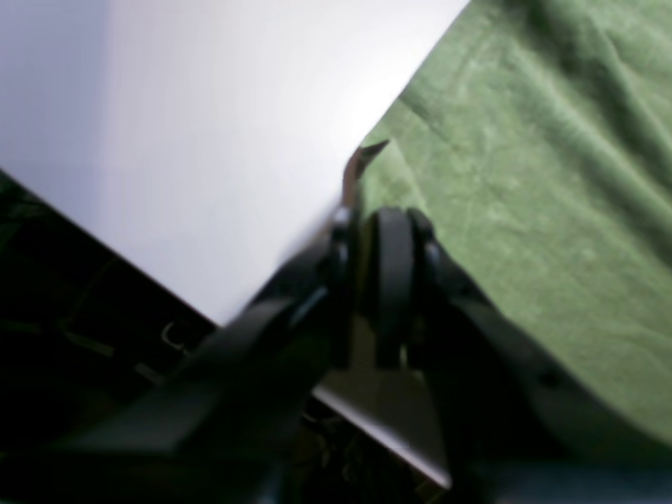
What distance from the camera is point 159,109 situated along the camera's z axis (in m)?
0.152

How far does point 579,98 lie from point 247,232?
0.544 ft

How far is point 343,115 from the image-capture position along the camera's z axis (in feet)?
0.527

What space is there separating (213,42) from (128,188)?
0.219ft

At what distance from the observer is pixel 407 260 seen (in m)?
0.099

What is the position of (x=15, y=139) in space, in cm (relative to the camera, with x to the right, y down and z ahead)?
(-11.4, -4.0, 14.6)

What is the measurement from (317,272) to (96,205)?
101 mm

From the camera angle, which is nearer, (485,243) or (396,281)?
(396,281)

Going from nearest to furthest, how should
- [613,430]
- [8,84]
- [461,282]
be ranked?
1. [613,430]
2. [461,282]
3. [8,84]

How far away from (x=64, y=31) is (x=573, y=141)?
0.216m

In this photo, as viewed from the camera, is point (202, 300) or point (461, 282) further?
point (202, 300)

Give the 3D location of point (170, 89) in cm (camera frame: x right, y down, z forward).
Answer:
(-6.3, -6.3, 15.3)

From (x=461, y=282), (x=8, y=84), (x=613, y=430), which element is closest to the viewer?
(x=613, y=430)

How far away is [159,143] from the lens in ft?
0.496

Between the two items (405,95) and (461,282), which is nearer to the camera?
(461,282)

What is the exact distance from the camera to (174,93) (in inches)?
6.04

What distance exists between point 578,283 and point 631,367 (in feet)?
0.162

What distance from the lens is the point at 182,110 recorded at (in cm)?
15.3

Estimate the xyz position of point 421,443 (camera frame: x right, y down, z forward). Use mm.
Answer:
(36, 80, 154)

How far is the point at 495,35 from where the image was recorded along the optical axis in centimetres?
17.0

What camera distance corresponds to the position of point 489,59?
0.169m

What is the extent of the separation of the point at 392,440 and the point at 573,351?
0.090 m

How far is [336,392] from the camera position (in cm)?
15.1
